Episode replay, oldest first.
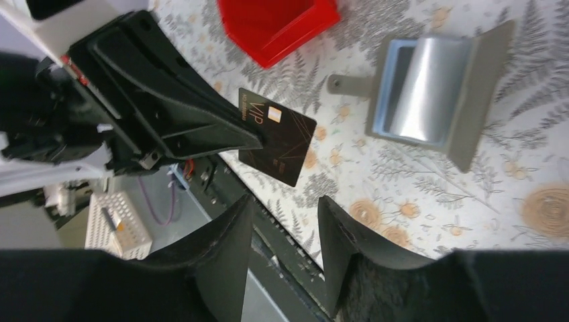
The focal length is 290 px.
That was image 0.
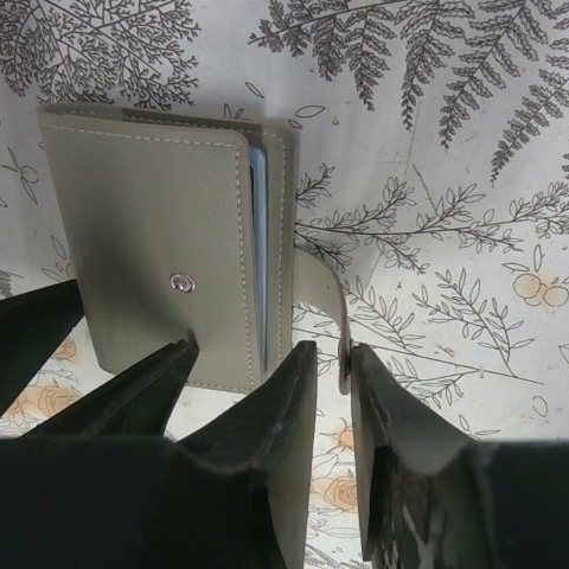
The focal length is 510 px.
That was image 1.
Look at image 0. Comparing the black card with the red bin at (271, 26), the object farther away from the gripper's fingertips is the red bin.
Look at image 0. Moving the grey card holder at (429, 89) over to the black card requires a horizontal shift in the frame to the left.
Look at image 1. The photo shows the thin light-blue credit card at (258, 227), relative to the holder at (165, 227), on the right.
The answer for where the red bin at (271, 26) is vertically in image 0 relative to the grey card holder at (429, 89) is up.
